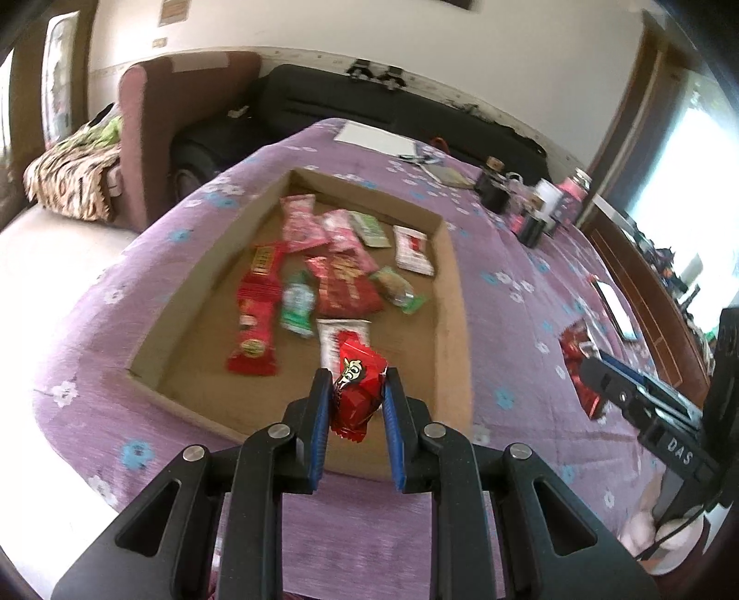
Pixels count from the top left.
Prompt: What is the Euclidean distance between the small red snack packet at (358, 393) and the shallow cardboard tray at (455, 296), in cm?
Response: It comes to 17.4 centimetres.

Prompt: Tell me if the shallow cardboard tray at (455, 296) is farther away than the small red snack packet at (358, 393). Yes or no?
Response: yes

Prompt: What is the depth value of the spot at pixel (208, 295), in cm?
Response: Around 20.5 centimetres.

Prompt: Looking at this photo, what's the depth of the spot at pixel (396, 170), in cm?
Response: About 50.9 centimetres from the camera.

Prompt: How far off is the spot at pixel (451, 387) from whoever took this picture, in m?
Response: Close to 0.192 metres.

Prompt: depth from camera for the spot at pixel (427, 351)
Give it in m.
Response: Around 0.232 metres.

